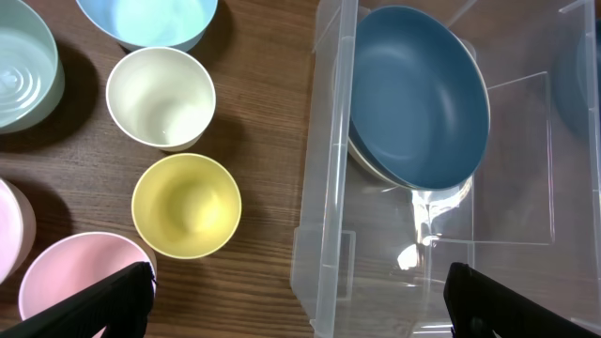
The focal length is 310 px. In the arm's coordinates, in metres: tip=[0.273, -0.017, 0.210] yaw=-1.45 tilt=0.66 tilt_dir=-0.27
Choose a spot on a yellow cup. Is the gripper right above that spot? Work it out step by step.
Yellow cup: at (186, 203)
Going straight down, the gripper lands at: (236, 232)
Gap right in the image ≈ -0.049 m
Gap up in the image ≈ 0.029 m
Image right, in the arm's axes = (cos(yaw), sin(yaw)) = (cos(-1.45), sin(-1.45)) = (0.121, -0.993)
Image up, in the arm's axes = (-sin(yaw), cos(yaw)) = (0.993, 0.121)
Move = gap right * image right + gap up * image up = -0.049 * (0.121, -0.993) + 0.029 * (0.993, 0.121) = (0.023, 0.052) m
Goal = tip + move = (0.273, -0.017) + (0.023, 0.052) = (0.296, 0.035) m
Length of the move = sqrt(0.023^2 + 0.052^2) = 0.057 m
Lined up (within 0.02 m)? 0.057 >= 0.02, so no
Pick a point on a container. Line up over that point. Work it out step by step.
Container: at (382, 235)
Going straight down, the gripper lands at: (236, 232)
Gap right in the image ≈ 0.168 m
Gap up in the image ≈ -0.003 m
Image right, in the arm's axes = (cos(yaw), sin(yaw)) = (cos(-1.45), sin(-1.45)) = (0.121, -0.993)
Image up, in the arm's axes = (-sin(yaw), cos(yaw)) = (0.993, 0.121)
Move = gap right * image right + gap up * image up = 0.168 * (0.121, -0.993) + (-0.003) * (0.993, 0.121) = (0.017, -0.167) m
Goal = tip + move = (0.273, -0.017) + (0.017, -0.167) = (0.290, -0.184) m
Length of the move = sqrt(0.017^2 + (-0.167)^2) = 0.168 m
Lined up before moving (within 0.02 m)? 0.168 >= 0.02, so no
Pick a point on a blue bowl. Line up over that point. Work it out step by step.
Blue bowl: at (420, 109)
Going straight down, the gripper lands at: (236, 232)
Gap right in the image ≈ 0.212 m
Gap up in the image ≈ 0.148 m
Image right, in the arm's axes = (cos(yaw), sin(yaw)) = (cos(-1.45), sin(-1.45)) = (0.121, -0.993)
Image up, in the arm's axes = (-sin(yaw), cos(yaw)) = (0.993, 0.121)
Move = gap right * image right + gap up * image up = 0.212 * (0.121, -0.993) + 0.148 * (0.993, 0.121) = (0.173, -0.193) m
Goal = tip + move = (0.273, -0.017) + (0.173, -0.193) = (0.446, -0.210) m
Length of the move = sqrt(0.173^2 + (-0.193)^2) = 0.259 m
Lined up before moving (within 0.02 m)? 0.259 >= 0.02, so no
